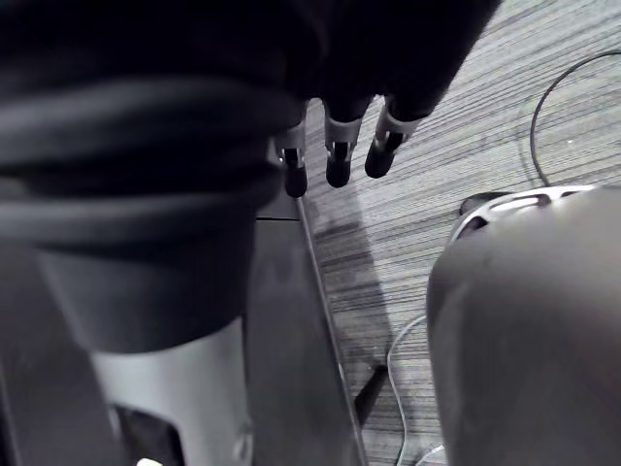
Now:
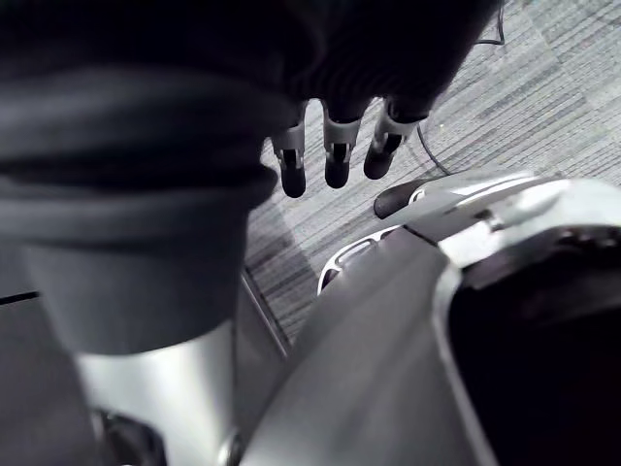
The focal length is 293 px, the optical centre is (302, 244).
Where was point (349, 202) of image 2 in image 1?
[433, 199]
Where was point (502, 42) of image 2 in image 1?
out of view
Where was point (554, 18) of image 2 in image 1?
out of view
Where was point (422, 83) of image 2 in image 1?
on the gripper
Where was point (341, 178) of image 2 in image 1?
on the gripper
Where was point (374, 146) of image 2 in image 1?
on the gripper
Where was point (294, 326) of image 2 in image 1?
[337, 305]
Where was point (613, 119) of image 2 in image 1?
out of view
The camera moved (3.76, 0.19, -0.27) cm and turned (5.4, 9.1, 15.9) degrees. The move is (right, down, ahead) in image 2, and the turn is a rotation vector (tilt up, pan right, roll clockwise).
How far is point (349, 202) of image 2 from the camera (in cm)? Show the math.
Match in image 1: (433, 199)
Lens distortion: small
With the camera's turn undone = (433, 199) rotated by (-5.4, -9.1, -15.9) degrees = (367, 203)
Parallax in x = 367 - 349 = 18 px
Pixels from centre = 367 - 302 = 65 px
Depth = (focal length · move right - pixels from centre · move ahead) / parallax = (293 · 3.76 - 65 · (-0.27)) / 18 = (1101.68 - (-17.55)) / 18 = 1119.23 / 18 = 62.2 cm
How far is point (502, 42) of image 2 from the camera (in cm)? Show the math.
Match in image 1: out of view, so can't triangulate
Depth by eye ≈ 50.6 cm
